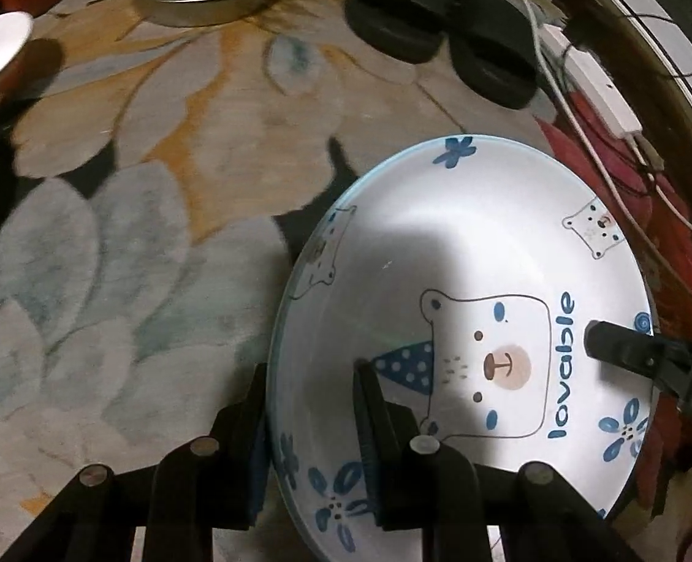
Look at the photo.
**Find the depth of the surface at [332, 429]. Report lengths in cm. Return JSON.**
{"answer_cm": 11.8}

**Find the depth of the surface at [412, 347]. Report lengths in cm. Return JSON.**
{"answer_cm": 13.6}

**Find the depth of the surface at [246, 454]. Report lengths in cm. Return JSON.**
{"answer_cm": 7.6}

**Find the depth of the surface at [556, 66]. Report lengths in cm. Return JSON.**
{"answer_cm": 36.9}

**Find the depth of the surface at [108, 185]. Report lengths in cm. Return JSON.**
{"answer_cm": 18.8}

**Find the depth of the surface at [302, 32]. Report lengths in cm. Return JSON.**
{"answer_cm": 26.4}

